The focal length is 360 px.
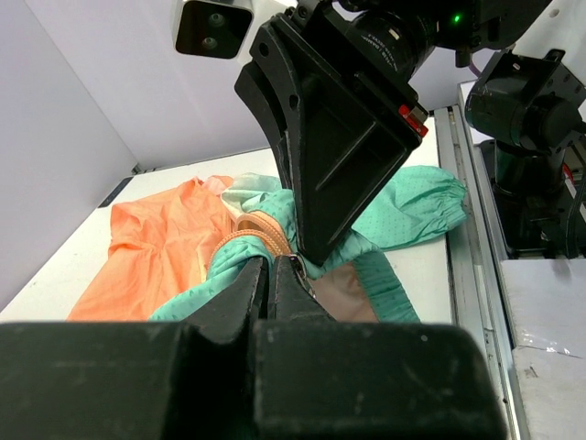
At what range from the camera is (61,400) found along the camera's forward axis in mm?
31

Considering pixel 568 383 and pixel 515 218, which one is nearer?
pixel 568 383

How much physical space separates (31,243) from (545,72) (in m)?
0.797

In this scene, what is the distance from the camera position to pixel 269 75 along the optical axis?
7.49 inches

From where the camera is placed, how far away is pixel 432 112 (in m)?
0.627

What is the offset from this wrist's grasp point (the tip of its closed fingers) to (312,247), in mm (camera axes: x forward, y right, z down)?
(19, 18, -5)

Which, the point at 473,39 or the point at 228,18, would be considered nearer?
the point at 228,18

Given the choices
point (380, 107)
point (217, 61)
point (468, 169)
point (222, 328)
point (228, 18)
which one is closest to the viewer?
point (222, 328)

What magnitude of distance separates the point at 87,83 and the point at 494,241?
0.839m

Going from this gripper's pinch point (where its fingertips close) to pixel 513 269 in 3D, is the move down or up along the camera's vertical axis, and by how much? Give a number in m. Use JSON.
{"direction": "down", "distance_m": 0.028}

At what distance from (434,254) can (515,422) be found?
0.171 meters

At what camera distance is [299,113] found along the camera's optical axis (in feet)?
0.577

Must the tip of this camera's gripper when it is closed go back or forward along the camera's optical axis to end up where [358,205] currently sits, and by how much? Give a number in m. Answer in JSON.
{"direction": "forward", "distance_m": 0.030}

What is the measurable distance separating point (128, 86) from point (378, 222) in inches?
24.63

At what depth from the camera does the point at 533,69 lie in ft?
0.997

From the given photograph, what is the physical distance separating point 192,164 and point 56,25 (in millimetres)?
375

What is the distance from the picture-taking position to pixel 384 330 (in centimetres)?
3.4

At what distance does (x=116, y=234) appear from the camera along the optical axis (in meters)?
0.542

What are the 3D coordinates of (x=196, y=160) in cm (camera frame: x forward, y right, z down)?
(79.5, -19.8, -13.8)

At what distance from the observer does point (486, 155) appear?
0.464 m

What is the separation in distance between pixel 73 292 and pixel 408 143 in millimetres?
576

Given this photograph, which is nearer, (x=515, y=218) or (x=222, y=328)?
(x=222, y=328)

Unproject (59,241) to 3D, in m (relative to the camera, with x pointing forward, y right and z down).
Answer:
(0.712, -0.452, 0.036)

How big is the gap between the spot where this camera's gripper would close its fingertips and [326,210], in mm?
43

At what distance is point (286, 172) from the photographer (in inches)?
7.42

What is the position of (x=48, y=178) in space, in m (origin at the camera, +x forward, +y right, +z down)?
(0.701, -0.467, -0.089)

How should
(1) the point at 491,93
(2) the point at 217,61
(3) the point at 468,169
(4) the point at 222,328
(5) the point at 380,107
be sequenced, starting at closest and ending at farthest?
1. (4) the point at 222,328
2. (5) the point at 380,107
3. (1) the point at 491,93
4. (3) the point at 468,169
5. (2) the point at 217,61
